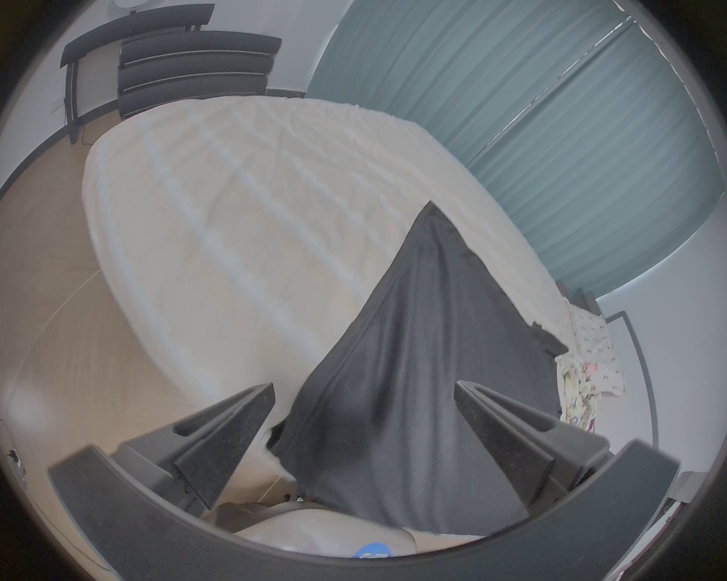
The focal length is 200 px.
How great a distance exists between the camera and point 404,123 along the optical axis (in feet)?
2.52

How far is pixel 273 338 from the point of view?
13.5 cm

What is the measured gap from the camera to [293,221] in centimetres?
18.9

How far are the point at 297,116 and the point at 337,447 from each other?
1.736 feet

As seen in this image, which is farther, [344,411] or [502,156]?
[502,156]

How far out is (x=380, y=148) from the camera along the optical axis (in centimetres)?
40.8

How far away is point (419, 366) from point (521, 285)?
21.16 inches

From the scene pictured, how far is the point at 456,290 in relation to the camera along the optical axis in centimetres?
26.5

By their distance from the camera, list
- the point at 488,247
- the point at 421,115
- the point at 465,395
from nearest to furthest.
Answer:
1. the point at 465,395
2. the point at 488,247
3. the point at 421,115

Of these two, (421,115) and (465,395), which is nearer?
(465,395)

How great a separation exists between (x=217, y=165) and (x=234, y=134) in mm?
87

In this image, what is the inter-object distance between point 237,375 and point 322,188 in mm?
226

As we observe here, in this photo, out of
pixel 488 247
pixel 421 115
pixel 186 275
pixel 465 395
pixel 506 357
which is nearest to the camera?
pixel 465 395

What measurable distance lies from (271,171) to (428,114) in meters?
1.63

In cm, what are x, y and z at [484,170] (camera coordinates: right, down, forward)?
(90.0, -88.9, 117.1)

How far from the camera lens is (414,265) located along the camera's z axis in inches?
9.72

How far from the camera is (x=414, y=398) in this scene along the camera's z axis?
0.523ft

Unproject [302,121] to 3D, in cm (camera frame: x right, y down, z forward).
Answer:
(-12.2, -34.2, 31.3)

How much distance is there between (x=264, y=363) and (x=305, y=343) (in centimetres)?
3.4

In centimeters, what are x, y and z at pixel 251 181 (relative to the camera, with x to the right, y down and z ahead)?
(-12.3, -12.1, 18.2)

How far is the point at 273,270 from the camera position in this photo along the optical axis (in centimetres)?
15.6

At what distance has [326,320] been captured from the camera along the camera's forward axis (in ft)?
0.53

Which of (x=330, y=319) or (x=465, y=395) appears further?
(x=330, y=319)
